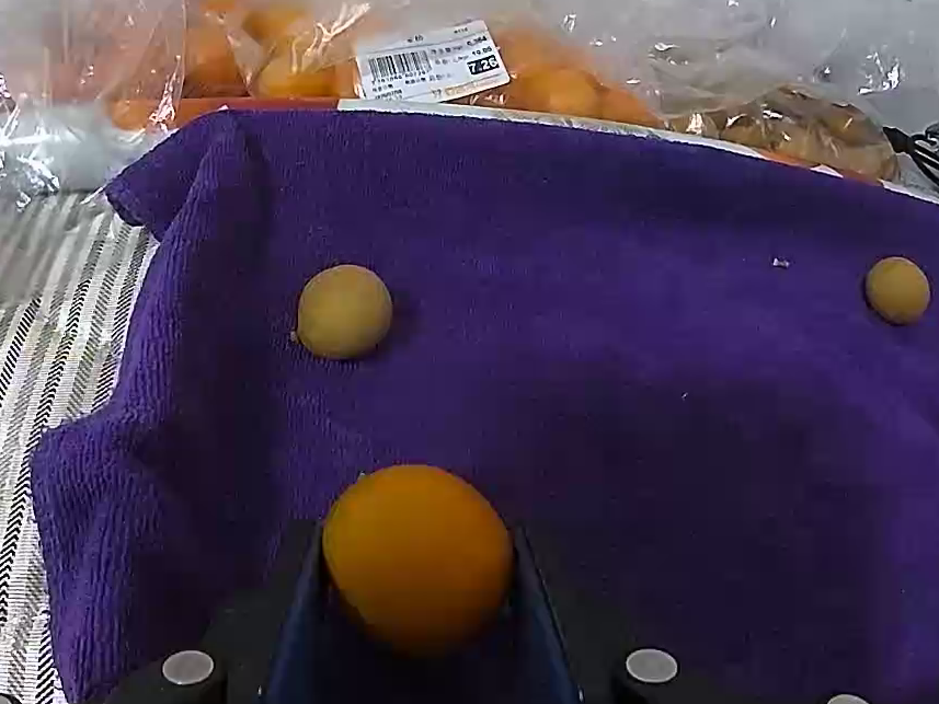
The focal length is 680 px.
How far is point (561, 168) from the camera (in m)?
0.21
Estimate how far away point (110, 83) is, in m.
0.20
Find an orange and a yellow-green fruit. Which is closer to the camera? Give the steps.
Orange: at (418, 554), depth ≈ 10.6 cm
Yellow-green fruit: at (345, 302), depth ≈ 16.6 cm
Compare the depths: 10.6 < 16.6
Closer: orange
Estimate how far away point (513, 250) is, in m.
0.21
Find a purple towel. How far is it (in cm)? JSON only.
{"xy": [637, 336], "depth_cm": 19.6}
